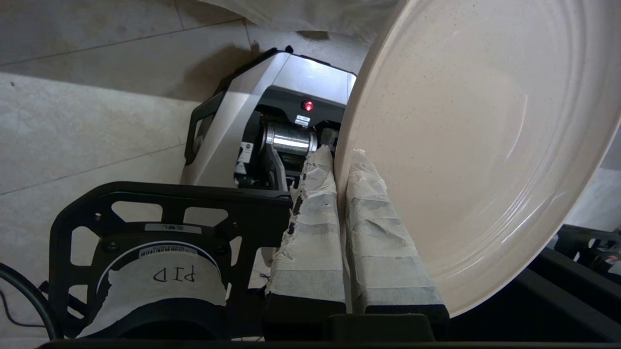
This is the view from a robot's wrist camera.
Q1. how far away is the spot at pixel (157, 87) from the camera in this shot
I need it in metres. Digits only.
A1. 0.959

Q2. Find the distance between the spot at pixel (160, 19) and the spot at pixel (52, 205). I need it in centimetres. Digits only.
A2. 68.9

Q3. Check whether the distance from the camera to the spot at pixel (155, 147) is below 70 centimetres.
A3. No

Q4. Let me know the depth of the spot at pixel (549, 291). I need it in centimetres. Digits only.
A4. 25.2

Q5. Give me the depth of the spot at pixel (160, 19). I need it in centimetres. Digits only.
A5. 88.2

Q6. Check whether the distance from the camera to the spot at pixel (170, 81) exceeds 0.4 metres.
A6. Yes

